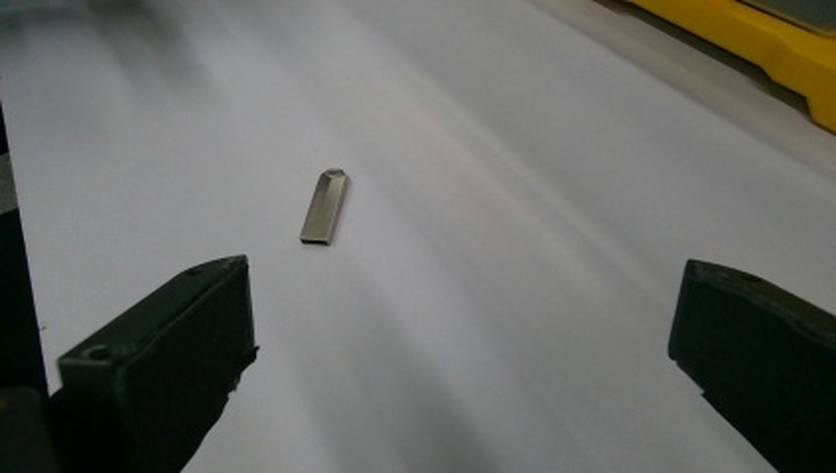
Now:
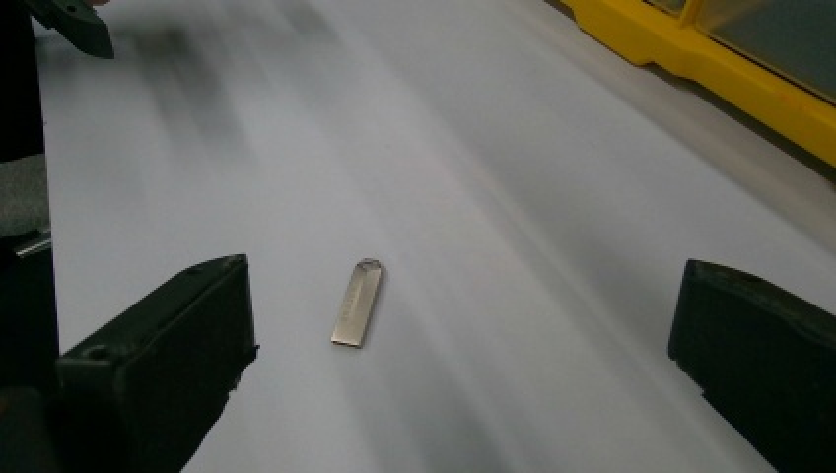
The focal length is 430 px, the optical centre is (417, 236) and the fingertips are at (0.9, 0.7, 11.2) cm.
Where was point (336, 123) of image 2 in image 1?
[295, 60]
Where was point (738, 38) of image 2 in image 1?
out of view
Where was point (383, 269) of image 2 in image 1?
[347, 177]
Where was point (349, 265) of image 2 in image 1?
[315, 177]
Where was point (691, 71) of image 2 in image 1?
out of view
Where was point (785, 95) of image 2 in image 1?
[708, 0]
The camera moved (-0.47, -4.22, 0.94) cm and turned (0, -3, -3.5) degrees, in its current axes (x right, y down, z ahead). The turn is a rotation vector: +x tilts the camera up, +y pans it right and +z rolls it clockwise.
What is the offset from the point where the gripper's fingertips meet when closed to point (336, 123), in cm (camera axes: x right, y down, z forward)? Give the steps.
Same point in image 1: (295, 60)
Lens distortion: small
Without the rotation = (295, 60) rotated by (0, 3, 3.5) degrees = (330, 56)
Parallax in y = 56 - 123 = -67 px
Pixels from centre = 56 - 236 = -180 px
Depth = (focal length * move down - pixels from centre * move ahead) / parallax = (430 * (-4.22) - (-180) * 0.94) / (-67) = (-1814.6 - (-169.2)) / (-67) = -1645.4 / (-67) = 24.6 cm
Right of the camera = (x - centre x) * depth / focal length = (336 - 417) * 24.6 / 430 = -4.6 cm
Down from the camera = (y - centre y) * depth / focal length = (123 - 236) * 24.6 / 430 = -6.5 cm
Offset = (right, down, depth) - fingertips = (-4.6, -6.5, 24.6) - (0.9, 0.7, 11.2) = (-5.5, -7.2, 13.4) cm
Is that point where the fingertips would close? no
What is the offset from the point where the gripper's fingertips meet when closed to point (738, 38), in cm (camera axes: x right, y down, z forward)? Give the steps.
Same point in image 1: out of view, so can't triangulate
Depth ≈ 20.1 cm
Right of the camera ≈ 15.2 cm
Down from the camera ≈ -9.4 cm
Offset = (right, down, depth) - fingertips = (15.2, -9.4, 20.1) - (0.9, 0.7, 11.2) = (14.3, -10.1, 8.9) cm
Is that point where the fingertips would close? no
